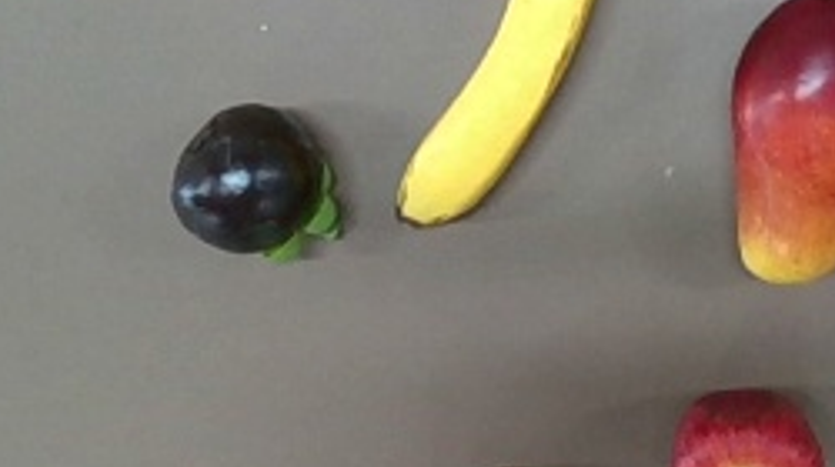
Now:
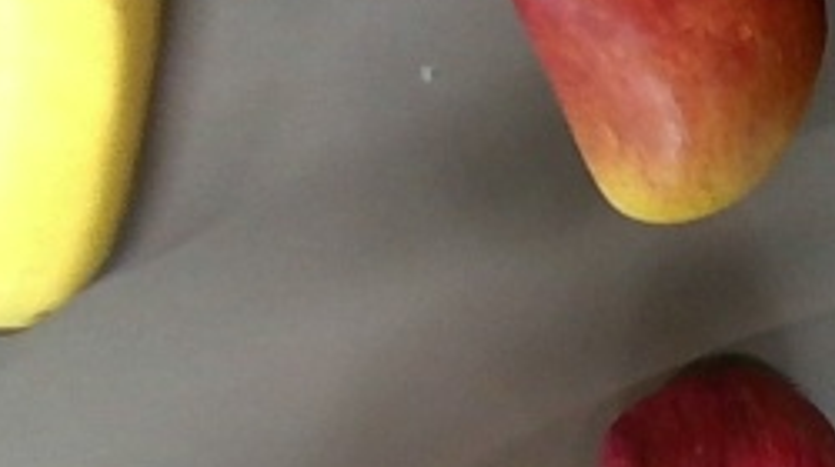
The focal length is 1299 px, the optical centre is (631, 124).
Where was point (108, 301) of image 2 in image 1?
[455, 236]
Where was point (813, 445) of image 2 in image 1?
[807, 434]
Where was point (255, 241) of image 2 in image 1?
[545, 230]
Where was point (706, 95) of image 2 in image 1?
[813, 211]
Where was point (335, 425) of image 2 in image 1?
[542, 353]
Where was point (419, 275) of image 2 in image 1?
[622, 280]
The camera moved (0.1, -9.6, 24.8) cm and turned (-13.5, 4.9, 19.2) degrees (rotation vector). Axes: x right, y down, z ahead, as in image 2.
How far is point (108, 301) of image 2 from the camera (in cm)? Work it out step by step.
Same point in image 1: (455, 236)
Lens distortion: small
With the camera's turn undone = (455, 236) rotated by (13.5, -4.9, -19.2) degrees = (338, 5)
Shift in y = 5 - 301 = -296 px
Pixels from centre = 5 - 124 = -119 px
Depth = (focal length · move down - pixels from centre · move ahead) / shift = (1299 · (-9.6) - (-119) · 24.8) / (-296) = (-12470.4 - (-2951.2)) / (-296) = -9519.2 / (-296) = 32.2 cm
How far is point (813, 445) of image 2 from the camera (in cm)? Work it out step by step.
Same point in image 1: (807, 434)
Lens distortion: small
With the camera's turn undone = (807, 434) rotated by (13.5, -4.9, -19.2) degrees = (733, 72)
Shift in y = 72 - 445 = -373 px
Pixels from centre = 72 - 124 = -52 px
Depth = (focal length · move down - pixels from centre · move ahead) / shift = (1299 · (-9.6) - (-52) · 24.8) / (-373) = (-12470.4 - (-1289.6)) / (-373) = -11180.8 / (-373) = 30.0 cm
